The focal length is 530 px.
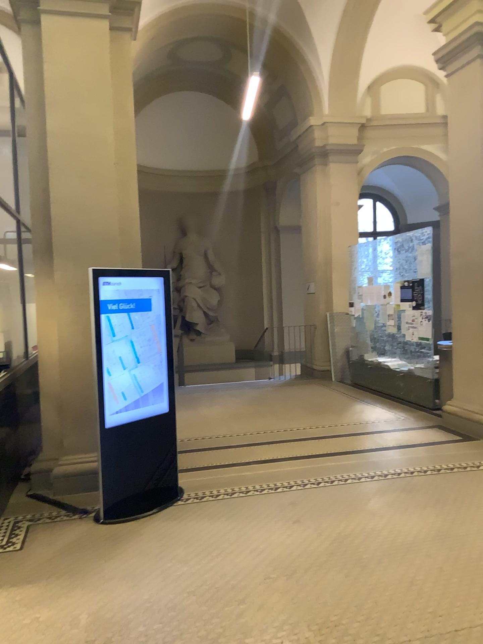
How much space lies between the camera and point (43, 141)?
172 inches

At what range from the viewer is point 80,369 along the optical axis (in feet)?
14.5

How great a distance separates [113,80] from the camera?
452 centimetres

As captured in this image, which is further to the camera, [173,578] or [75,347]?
[75,347]

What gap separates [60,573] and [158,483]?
3.75 ft

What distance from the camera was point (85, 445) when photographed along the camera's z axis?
4508mm

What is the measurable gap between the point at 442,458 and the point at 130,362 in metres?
2.89

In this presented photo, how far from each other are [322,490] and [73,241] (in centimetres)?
287

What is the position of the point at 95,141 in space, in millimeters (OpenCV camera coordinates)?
(-1216, -1462, 4469)

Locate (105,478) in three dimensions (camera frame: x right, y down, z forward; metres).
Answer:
(-0.94, 1.13, 3.70)

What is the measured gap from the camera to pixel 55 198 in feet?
14.4

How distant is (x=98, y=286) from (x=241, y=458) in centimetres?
219

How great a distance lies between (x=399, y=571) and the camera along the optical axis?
297 cm

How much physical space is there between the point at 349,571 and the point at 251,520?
0.89m

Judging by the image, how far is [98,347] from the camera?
3840mm

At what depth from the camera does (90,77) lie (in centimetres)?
444

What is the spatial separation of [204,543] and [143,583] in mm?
543

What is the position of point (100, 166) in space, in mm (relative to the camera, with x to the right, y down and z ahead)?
(-1181, -1258, 4496)

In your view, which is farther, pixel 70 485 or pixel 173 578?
pixel 70 485

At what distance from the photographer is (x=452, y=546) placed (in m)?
3.23
